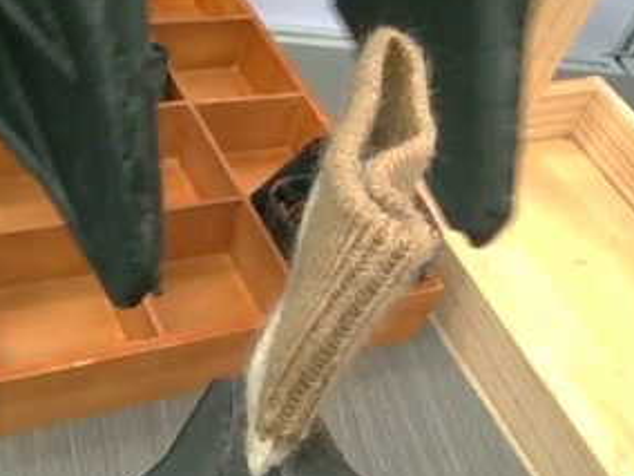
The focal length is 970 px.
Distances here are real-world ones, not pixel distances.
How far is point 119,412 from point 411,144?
1.317ft

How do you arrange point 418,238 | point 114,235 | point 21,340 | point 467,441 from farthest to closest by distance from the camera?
1. point 467,441
2. point 21,340
3. point 114,235
4. point 418,238

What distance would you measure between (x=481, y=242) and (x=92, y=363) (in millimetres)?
294

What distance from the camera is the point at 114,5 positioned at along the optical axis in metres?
0.145

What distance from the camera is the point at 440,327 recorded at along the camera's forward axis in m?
0.594

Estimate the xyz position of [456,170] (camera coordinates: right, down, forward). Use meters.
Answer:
(0.029, -0.014, 0.202)

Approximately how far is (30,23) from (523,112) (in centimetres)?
9.6

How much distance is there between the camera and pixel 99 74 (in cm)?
14.7

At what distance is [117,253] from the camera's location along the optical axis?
155 mm

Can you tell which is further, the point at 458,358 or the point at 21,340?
the point at 458,358

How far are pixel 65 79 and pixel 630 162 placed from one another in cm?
64.0

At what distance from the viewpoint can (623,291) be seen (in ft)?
2.193

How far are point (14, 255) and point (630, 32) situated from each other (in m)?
0.687

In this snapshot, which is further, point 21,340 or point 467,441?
point 467,441

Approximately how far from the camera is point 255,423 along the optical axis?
0.117 m

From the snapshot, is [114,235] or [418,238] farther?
[114,235]

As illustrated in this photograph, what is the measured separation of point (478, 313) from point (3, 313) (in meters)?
0.267

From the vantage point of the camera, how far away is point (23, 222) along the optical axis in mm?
554

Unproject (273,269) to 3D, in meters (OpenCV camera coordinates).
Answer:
(-0.025, 0.018, 0.543)

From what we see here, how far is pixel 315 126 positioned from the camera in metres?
0.636

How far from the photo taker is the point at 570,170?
74.7 centimetres

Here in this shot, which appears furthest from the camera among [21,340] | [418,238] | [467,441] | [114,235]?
[467,441]

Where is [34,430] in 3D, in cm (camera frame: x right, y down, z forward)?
(-14.0, 9.5, 47.0)
